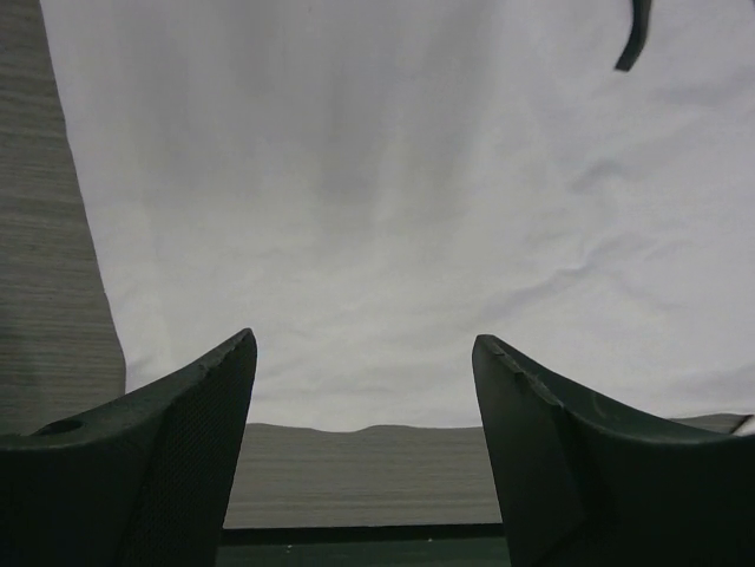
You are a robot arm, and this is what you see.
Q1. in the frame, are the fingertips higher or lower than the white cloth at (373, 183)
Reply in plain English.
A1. The fingertips are lower in the frame.

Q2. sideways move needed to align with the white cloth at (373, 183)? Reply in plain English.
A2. Best guess: 0.2 cm right.

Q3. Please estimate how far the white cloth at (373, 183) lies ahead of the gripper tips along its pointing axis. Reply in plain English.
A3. That'd be 7.7 cm.

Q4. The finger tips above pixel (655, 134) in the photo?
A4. No.

